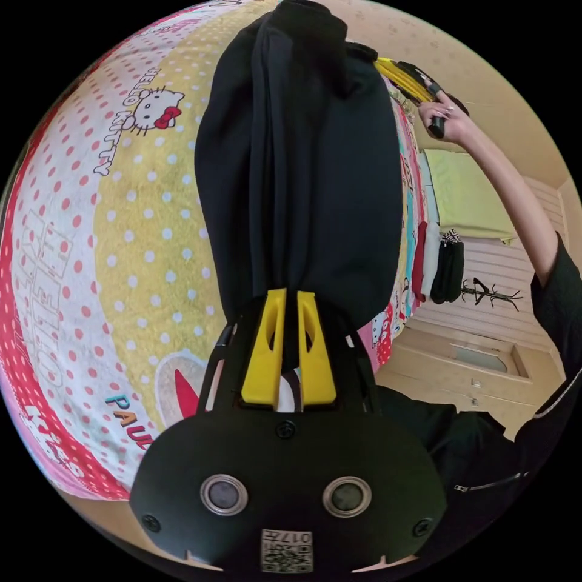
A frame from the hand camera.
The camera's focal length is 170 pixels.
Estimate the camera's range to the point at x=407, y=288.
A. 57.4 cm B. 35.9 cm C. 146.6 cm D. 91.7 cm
A
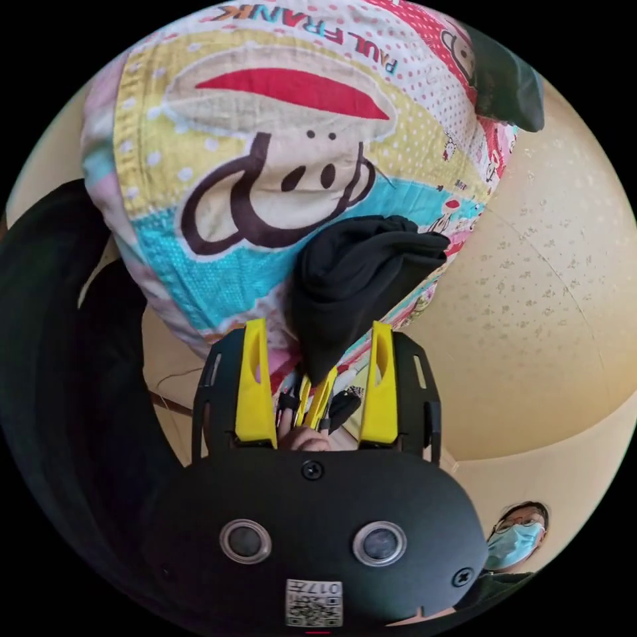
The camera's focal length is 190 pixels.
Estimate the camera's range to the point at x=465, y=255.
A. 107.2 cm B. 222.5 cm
A
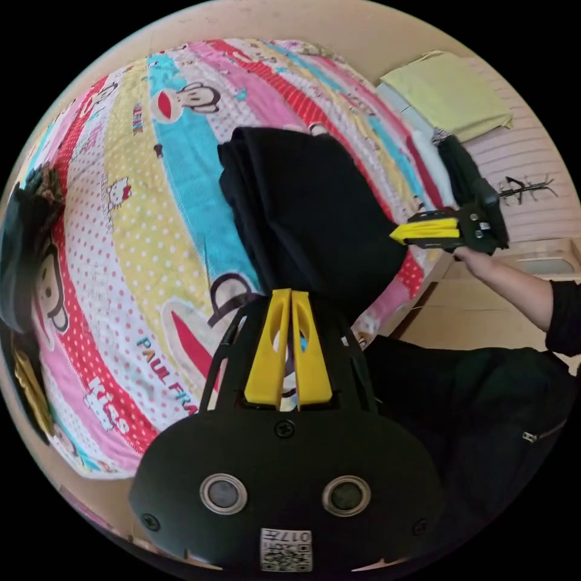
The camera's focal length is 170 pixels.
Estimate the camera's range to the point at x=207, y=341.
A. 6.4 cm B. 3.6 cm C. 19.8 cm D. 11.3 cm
C
